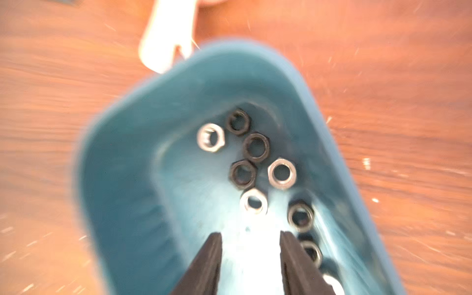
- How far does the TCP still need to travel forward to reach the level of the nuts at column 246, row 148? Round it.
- 0.07 m
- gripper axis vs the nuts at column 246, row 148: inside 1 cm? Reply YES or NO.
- NO
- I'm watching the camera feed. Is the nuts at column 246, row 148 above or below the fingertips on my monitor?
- above
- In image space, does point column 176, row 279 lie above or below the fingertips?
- below
